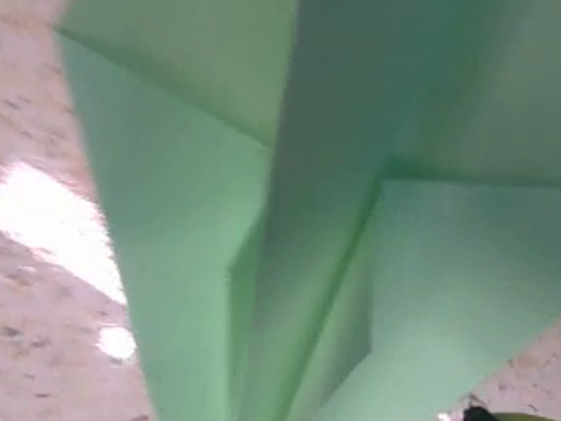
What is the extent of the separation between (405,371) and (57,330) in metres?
0.076

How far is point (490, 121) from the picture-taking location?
0.140m

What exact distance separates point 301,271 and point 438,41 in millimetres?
48

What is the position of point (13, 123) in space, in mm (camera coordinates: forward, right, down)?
(169, -58, -19)

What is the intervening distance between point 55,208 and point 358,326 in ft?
0.228

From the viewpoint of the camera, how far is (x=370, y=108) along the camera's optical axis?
141 mm

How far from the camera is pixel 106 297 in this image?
17.2 cm

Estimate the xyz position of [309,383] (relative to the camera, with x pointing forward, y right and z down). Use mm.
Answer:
(156, 5, 33)

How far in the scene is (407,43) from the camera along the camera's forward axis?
139 mm

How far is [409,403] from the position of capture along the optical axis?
156mm

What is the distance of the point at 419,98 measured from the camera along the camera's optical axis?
14.2cm

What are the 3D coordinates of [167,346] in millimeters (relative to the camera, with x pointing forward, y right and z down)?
(166, -24, 28)

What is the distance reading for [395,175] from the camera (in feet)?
0.477

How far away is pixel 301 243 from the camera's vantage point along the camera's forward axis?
0.147 meters

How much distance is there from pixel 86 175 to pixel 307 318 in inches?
2.20

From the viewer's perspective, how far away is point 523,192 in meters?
0.142

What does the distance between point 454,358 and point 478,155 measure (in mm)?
38
